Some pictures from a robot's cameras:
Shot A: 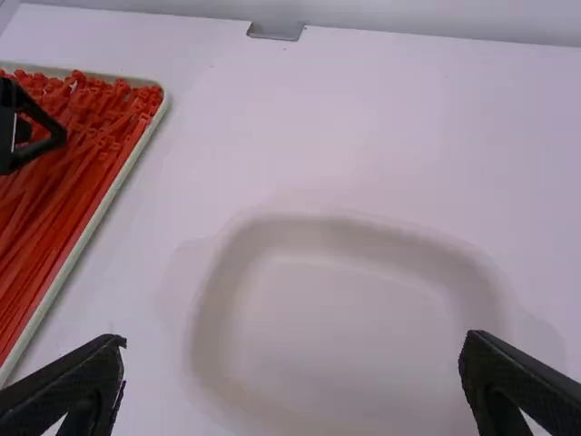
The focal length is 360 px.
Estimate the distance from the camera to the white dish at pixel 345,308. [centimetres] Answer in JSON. {"result_cm": 25.2}
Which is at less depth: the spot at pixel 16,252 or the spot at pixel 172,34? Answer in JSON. {"result": "spot at pixel 16,252"}
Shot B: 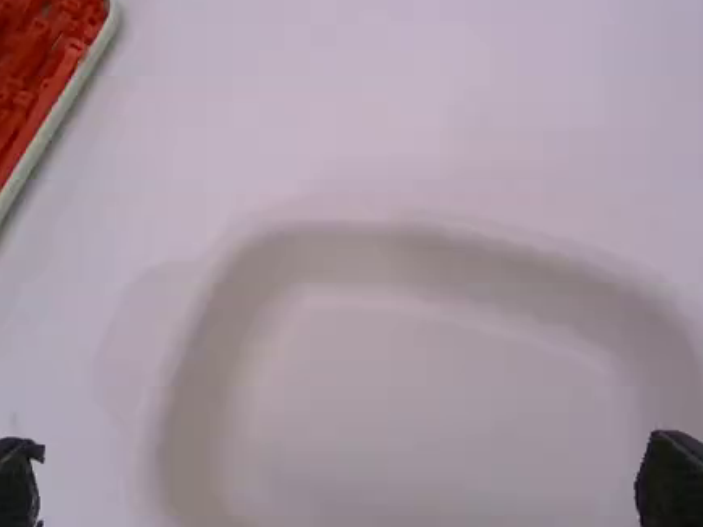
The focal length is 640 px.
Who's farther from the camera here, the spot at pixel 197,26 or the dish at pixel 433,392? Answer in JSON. {"result": "spot at pixel 197,26"}
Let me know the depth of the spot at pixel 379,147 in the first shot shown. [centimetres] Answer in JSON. {"result_cm": 32.1}
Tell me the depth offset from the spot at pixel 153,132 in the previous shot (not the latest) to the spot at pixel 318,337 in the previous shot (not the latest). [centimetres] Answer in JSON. {"result_cm": -11.1}
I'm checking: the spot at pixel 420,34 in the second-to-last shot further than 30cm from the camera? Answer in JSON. {"result": true}
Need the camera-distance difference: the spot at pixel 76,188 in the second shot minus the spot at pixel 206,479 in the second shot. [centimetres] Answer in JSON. {"result_cm": 7.3}
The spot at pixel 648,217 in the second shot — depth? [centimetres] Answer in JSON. {"result_cm": 28.4}
